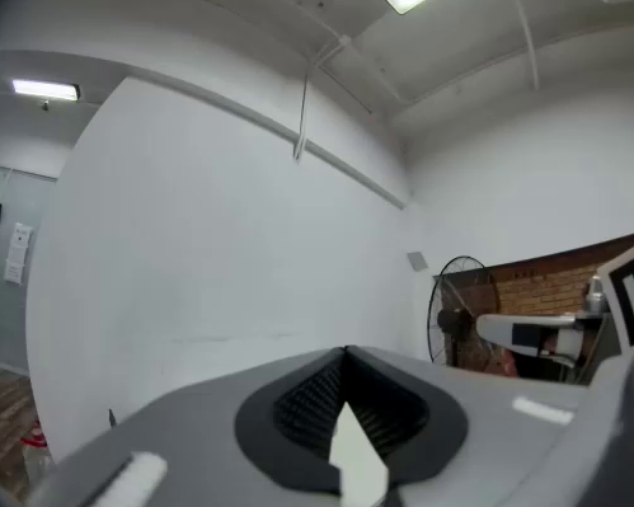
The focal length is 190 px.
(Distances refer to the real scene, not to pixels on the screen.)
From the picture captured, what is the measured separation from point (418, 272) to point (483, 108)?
6.408 ft

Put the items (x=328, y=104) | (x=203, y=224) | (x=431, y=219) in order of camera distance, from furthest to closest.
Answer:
(x=431, y=219) > (x=328, y=104) > (x=203, y=224)

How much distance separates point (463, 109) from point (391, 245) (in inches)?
71.43

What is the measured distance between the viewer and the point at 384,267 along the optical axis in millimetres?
1381

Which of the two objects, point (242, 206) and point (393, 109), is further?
point (393, 109)

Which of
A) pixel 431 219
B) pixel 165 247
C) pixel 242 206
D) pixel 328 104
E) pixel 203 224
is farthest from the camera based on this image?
pixel 431 219

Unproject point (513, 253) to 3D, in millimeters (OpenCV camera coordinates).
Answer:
(1500, -6, 1039)

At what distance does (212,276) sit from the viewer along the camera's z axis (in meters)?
0.685

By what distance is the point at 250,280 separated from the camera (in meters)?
0.773

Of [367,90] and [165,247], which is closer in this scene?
[165,247]

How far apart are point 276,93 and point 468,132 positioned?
189.1cm

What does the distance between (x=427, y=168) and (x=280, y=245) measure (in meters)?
1.883

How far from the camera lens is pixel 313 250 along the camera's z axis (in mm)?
1007

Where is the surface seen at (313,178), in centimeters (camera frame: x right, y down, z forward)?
(-2.8, -45.7, 112.6)

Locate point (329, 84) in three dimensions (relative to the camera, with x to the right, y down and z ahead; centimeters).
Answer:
(8.4, -156.6, 143.9)

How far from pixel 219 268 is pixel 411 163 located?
7.453ft

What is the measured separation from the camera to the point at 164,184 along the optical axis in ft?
2.068

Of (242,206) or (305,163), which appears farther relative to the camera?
(305,163)

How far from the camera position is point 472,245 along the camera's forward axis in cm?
131.7

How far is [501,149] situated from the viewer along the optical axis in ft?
3.858

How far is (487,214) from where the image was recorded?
49.12 inches

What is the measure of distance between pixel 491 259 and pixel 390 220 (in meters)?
0.914

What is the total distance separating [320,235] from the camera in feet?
3.484
